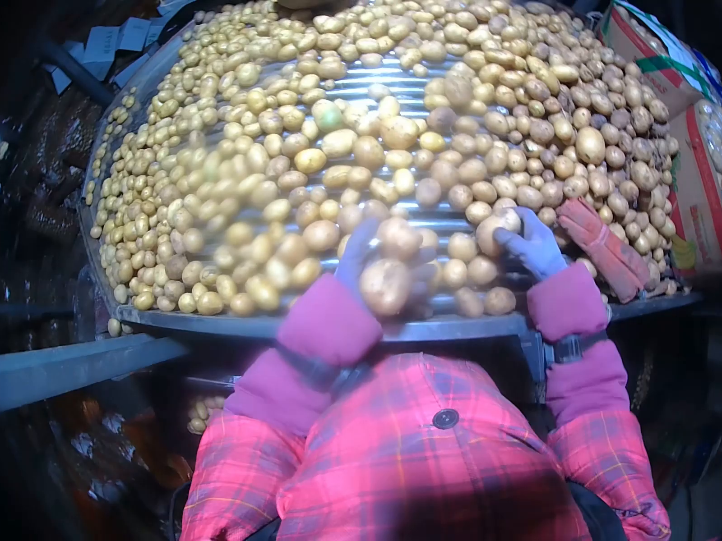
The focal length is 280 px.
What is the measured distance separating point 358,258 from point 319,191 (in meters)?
0.182

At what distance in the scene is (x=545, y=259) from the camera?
11.22 inches

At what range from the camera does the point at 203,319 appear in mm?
407

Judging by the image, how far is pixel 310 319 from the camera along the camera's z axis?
0.283 m

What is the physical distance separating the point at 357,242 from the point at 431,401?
183 mm

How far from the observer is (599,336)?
0.751ft

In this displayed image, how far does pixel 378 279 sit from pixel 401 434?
0.511 ft

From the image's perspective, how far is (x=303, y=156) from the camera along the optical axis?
421mm

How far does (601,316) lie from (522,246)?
13.8cm

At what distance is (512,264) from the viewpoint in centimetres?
40.0

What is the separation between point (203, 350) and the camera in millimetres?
580

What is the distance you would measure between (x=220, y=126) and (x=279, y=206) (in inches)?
10.97

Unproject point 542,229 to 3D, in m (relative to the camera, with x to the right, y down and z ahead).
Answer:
(0.234, -0.054, 0.303)

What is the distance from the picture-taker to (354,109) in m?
0.428

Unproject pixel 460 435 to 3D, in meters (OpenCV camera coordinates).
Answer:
(0.065, 0.113, 0.156)

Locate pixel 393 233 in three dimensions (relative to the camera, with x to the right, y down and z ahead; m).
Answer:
(0.034, -0.040, 0.292)

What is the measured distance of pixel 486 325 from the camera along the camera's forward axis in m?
0.354
